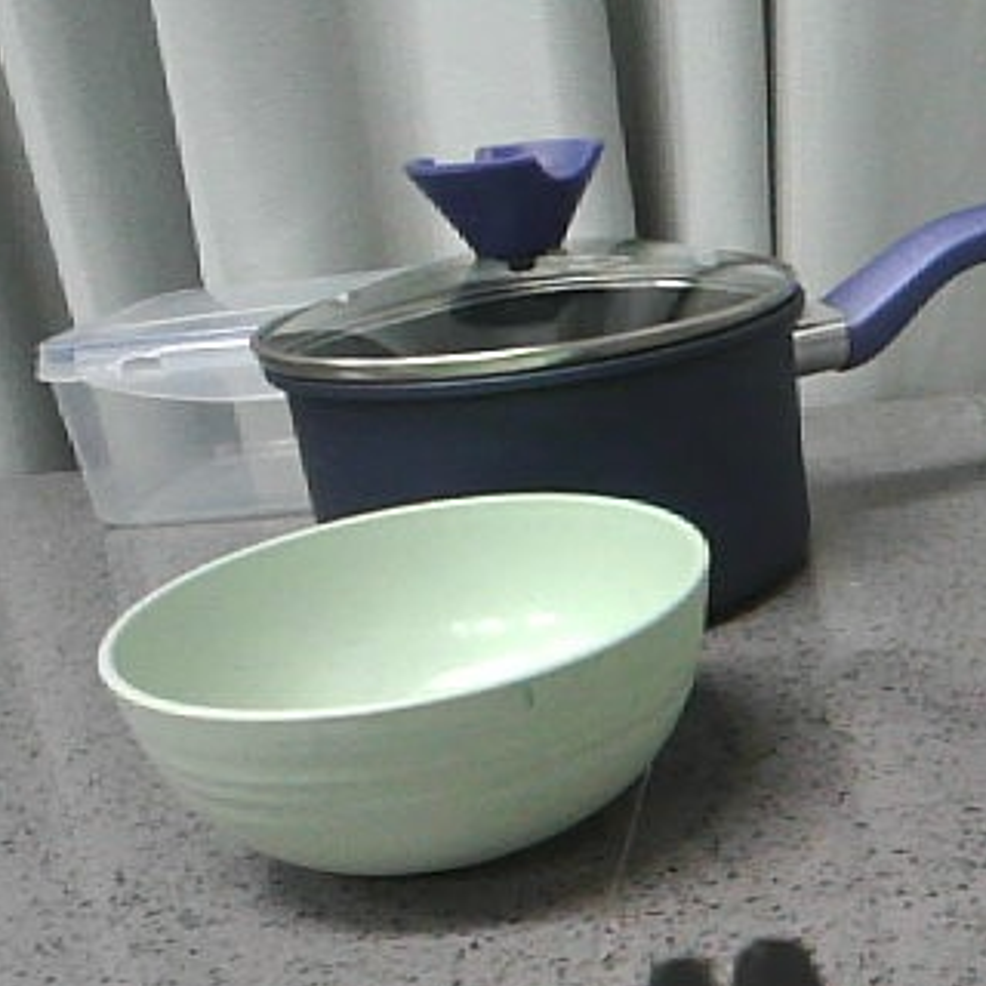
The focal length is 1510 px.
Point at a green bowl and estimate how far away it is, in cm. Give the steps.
Location: (435, 734)
Endpoints: (132, 736), (697, 642)
Size in the image = √((697 - 132)² + (736 - 642)²) = 573 px
True size ≈ 11.6 cm
Depth = focal length · true size / size in the image = 1510 · 11.6 / 573 = 30.6 cm
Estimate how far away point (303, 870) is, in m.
0.345
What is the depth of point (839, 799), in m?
0.346
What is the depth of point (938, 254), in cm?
49.7
